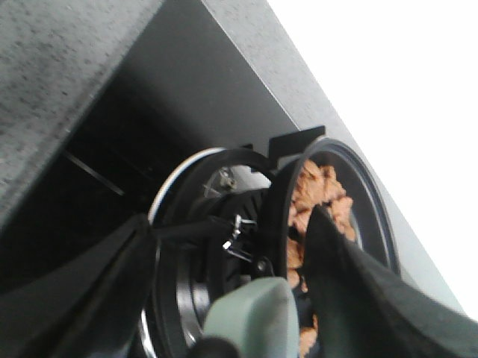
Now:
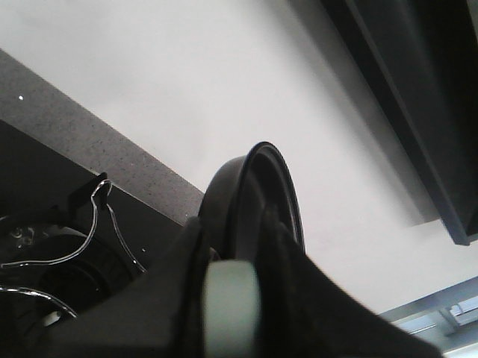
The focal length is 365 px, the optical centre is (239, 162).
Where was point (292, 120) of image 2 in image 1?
out of view
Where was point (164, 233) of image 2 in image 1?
hidden
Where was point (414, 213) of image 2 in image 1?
out of view
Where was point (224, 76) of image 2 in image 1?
out of view
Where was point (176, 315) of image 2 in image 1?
on the gripper
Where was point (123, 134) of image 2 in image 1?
[317, 75]
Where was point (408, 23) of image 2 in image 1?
out of view
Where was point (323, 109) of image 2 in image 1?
out of view
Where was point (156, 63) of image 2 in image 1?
out of view
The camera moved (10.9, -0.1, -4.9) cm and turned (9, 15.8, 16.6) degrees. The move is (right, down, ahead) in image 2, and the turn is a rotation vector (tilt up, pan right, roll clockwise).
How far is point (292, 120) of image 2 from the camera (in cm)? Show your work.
Match in image 1: out of view, so can't triangulate
Depth ~ 53.9 cm
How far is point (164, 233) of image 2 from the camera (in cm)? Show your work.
Match in image 1: hidden, so can't triangulate
Depth ~ 48.2 cm
